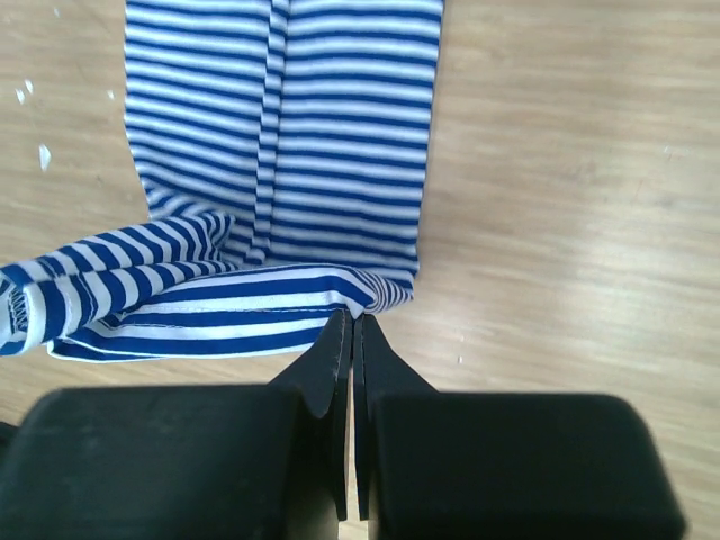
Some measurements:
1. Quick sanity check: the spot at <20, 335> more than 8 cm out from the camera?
Yes.
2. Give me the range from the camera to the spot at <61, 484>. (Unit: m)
The camera is 0.030 m from the spot at <61, 484>.
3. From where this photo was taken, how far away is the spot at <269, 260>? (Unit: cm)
Roughly 25.3 cm.
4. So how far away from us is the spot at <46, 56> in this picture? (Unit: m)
0.275 m.
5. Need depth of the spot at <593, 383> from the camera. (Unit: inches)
It's 8.8 in away.
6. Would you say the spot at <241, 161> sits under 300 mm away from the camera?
Yes.
